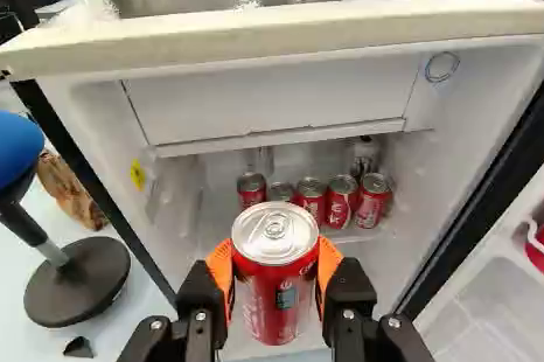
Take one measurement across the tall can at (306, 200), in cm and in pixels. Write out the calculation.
Physical size: about 5.2 cm
Edge pixels: (295, 200), (324, 201)
Size in pixels = sqrt((324 - 295)^2 + (201 - 200)^2) = 29 px
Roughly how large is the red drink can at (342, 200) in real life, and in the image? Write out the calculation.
Physical size: about 10.5 cm
Edge pixels: (342, 175), (342, 228)
Size in pixels = 228 - 175 = 53 px
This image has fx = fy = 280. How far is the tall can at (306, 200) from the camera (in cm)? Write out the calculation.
Distance = focal length * physical size / size in pixels = 280 * 5.2 / 29 = 50.2 cm
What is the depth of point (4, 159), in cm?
51.8
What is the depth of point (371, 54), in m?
0.218
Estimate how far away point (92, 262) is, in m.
0.893
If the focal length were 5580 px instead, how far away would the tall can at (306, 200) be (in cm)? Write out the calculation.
Distance = focal length * physical size / size in pixels = 5580 * 5.2 / 29 = 1000.6 cm
